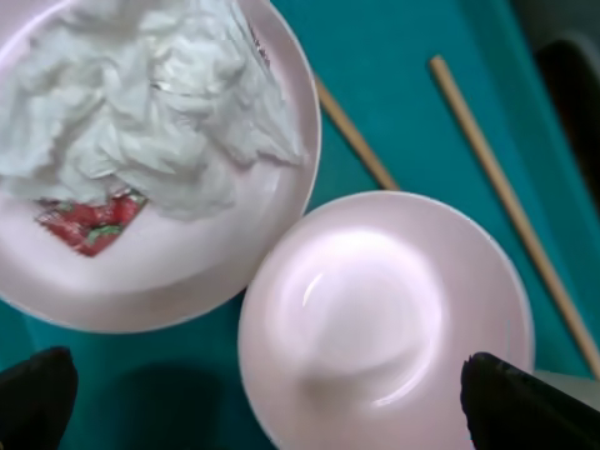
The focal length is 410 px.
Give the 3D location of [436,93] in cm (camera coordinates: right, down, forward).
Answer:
(7.4, -7.2, 22.6)

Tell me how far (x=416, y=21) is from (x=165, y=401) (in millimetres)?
241

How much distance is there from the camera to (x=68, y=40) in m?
0.141

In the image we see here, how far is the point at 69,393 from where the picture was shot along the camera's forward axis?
89mm

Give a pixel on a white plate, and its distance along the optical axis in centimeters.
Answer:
(120, 294), 19.3 centimeters

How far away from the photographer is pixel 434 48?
0.745 feet

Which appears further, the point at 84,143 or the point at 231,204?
the point at 231,204

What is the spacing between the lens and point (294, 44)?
19.7 cm

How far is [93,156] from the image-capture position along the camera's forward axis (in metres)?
0.163

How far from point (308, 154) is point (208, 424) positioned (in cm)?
14.3

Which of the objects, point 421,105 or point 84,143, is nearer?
point 84,143

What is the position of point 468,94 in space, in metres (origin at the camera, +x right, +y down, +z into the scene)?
(0.091, -0.071, 0.228)

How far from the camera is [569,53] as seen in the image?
21.1 centimetres

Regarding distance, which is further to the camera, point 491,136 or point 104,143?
point 491,136

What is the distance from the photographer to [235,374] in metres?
0.203

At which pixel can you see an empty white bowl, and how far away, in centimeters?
(383, 311), 20.2 centimeters

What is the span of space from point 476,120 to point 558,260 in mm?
87

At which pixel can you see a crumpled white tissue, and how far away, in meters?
[131, 101], 0.151 meters

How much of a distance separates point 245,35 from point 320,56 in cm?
6.0

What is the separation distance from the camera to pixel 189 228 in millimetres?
202
